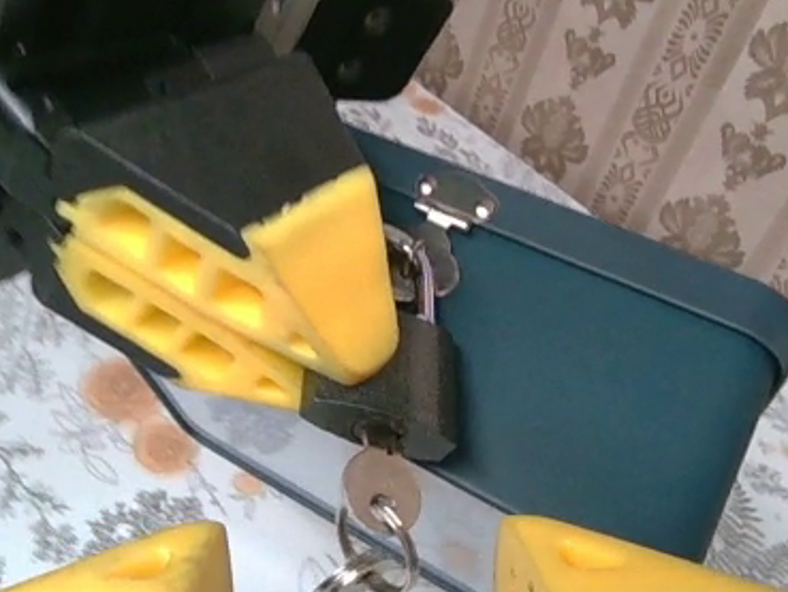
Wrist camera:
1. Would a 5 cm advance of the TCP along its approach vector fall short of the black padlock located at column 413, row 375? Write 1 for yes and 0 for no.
1
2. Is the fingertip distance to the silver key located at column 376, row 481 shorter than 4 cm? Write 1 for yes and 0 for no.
0
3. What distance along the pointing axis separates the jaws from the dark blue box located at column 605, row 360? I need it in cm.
Approximately 8.5 cm.
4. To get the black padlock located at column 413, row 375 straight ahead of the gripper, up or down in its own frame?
Move down.
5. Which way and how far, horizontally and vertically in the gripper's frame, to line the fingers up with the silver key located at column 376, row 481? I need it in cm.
The gripper should go 0.3 cm right and 3.5 cm down.
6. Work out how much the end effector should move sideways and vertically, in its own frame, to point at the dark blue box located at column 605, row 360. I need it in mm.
You'd move 55 mm right and 29 mm down.
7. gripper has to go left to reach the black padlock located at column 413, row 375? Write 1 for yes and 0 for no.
0
